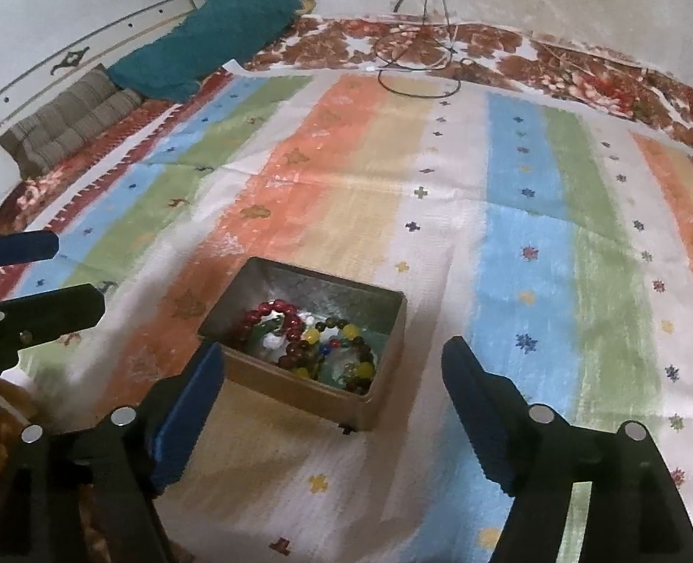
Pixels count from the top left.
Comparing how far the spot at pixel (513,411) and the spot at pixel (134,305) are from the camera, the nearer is the spot at pixel (513,411).
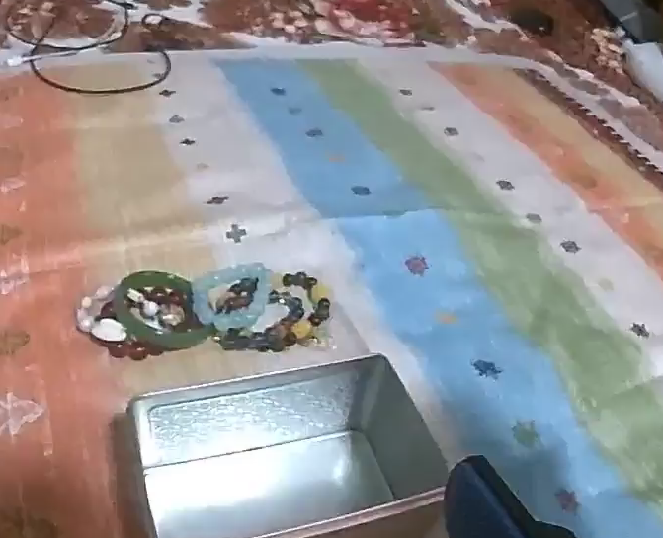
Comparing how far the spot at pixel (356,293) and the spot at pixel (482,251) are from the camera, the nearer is the spot at pixel (356,293).
